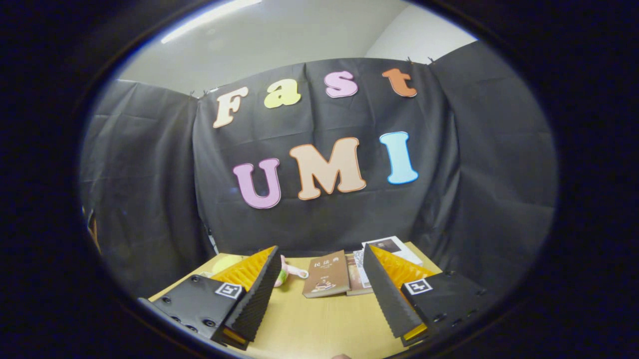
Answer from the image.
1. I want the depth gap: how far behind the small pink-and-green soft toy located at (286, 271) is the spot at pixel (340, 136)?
approx. 0.334 metres
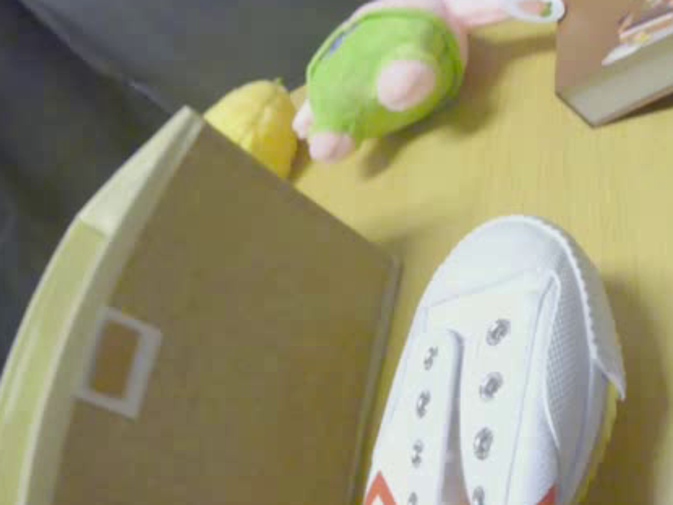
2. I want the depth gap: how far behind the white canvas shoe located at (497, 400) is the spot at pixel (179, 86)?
approx. 0.839 metres
